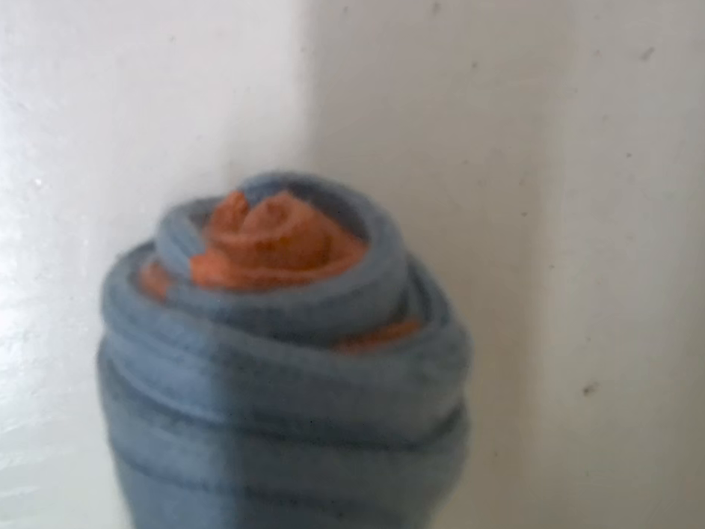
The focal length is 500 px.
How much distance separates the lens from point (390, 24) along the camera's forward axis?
96mm

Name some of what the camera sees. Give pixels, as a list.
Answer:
- rolled grey-blue sock (283, 411)

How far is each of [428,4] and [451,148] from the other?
1.01 inches

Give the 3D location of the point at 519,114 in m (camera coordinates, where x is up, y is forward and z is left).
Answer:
(0.029, 0.111, -0.032)

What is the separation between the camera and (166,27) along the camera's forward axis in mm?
81

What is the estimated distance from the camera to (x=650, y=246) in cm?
13.4

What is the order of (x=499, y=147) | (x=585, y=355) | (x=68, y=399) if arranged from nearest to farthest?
1. (x=68, y=399)
2. (x=499, y=147)
3. (x=585, y=355)

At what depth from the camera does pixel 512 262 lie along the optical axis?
0.121m

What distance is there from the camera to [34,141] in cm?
7.7

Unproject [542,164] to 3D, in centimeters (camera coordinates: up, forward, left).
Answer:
(2.0, 11.7, -3.8)

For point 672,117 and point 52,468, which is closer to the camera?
point 52,468

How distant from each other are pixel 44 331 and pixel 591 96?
119 mm

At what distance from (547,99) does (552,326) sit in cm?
4.9

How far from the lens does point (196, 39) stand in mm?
84

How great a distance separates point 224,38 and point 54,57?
2.9 centimetres

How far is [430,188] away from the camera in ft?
0.357

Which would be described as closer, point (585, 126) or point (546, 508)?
point (585, 126)

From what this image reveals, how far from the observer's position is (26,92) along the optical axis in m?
0.075
